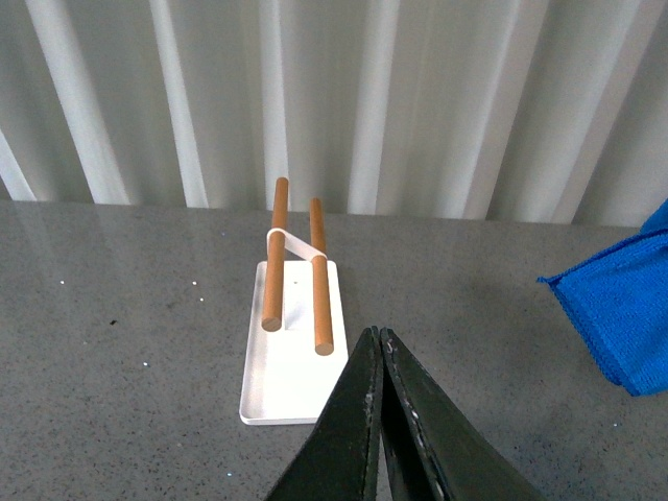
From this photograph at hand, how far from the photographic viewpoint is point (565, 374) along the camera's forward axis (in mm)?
451

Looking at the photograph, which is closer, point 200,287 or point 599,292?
point 599,292

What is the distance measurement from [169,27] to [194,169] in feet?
0.68

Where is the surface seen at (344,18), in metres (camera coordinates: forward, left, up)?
(0.566, -0.015, 0.326)

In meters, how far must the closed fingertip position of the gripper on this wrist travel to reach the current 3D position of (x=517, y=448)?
0.35

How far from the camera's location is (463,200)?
71.0cm

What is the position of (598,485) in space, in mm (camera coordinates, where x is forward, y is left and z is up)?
(350, -225, -194)

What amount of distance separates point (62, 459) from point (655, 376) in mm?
455

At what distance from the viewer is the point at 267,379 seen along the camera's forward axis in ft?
1.36

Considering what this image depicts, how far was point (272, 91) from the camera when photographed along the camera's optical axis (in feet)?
1.97

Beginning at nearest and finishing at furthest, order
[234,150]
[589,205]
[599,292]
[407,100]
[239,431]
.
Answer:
1. [599,292]
2. [239,431]
3. [407,100]
4. [234,150]
5. [589,205]

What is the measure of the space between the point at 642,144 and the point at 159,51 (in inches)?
29.86

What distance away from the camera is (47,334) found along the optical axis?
457 mm

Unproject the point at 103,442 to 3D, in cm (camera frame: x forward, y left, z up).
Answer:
(35.7, 19.9, -16.0)

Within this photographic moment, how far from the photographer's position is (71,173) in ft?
2.37

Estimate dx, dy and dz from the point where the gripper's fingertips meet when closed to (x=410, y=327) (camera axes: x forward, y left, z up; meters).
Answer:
(0.395, -0.083, -0.063)

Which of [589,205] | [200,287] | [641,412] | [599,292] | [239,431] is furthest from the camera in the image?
[589,205]

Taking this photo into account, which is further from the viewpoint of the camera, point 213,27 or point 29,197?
point 29,197

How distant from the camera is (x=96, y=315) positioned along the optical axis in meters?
0.48

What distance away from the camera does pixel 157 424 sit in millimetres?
373

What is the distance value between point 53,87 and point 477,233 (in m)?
0.70

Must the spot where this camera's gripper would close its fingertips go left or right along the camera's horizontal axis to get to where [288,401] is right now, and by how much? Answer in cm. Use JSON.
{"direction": "left", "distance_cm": 5.2}

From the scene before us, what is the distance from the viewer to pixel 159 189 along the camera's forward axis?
74.5cm

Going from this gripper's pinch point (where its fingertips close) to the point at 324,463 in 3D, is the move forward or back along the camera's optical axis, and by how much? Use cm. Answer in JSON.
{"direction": "back", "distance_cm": 4.2}

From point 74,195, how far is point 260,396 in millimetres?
587

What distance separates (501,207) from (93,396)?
69.2 centimetres
